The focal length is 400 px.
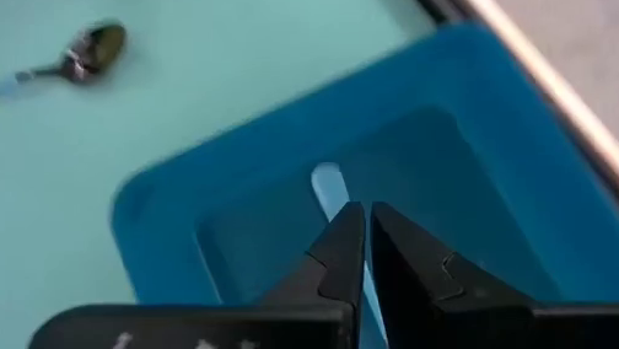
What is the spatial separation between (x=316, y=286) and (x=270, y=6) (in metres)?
0.228

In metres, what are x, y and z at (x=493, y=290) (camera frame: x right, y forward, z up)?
(0.028, 0.061, -0.018)

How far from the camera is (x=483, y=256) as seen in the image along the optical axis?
0.211 meters

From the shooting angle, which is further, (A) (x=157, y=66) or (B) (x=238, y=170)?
(A) (x=157, y=66)

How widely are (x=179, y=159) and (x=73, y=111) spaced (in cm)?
12.2

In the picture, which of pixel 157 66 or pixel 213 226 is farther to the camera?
pixel 157 66

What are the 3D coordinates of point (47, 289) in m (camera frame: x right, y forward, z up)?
(-0.142, 0.229, -0.062)

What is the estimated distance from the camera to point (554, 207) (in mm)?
206

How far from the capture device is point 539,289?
0.671 feet

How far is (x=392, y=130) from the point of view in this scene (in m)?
0.228

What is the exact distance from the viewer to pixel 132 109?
24.6cm

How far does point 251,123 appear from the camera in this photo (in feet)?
0.562

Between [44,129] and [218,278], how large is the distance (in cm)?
14.0

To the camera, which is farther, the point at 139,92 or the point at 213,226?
the point at 139,92

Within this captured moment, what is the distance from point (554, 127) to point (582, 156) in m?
0.037

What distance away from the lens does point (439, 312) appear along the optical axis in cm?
5.8

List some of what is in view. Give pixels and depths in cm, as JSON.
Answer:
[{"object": "thin light-blue spoon handle", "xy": [329, 186], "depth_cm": 22.5}]

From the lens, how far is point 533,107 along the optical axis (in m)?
0.203
